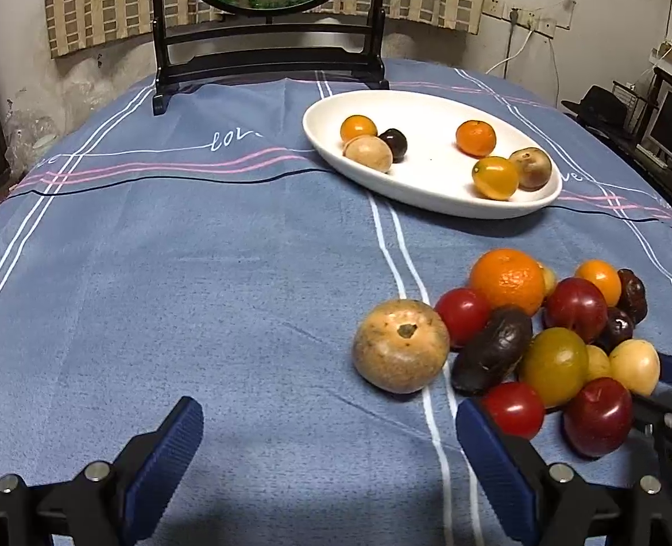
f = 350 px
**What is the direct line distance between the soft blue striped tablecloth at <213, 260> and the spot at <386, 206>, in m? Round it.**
Straight line: 0.13 m.

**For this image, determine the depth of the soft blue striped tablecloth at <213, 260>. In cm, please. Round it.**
21 cm from the camera.

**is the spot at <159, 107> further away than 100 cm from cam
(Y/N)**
N

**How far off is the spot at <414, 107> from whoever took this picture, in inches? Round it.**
15 in.

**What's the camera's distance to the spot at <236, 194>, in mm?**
264 mm, roughly.

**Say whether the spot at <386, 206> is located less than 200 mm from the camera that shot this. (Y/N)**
N

